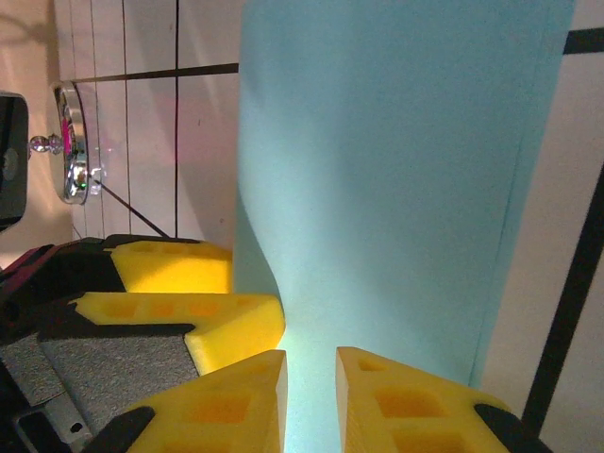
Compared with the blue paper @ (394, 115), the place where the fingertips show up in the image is lower.
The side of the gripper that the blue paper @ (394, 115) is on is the right.
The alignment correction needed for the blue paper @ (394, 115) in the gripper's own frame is 2 cm to the right and 6 cm up.
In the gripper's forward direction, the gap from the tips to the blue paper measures 3 cm.
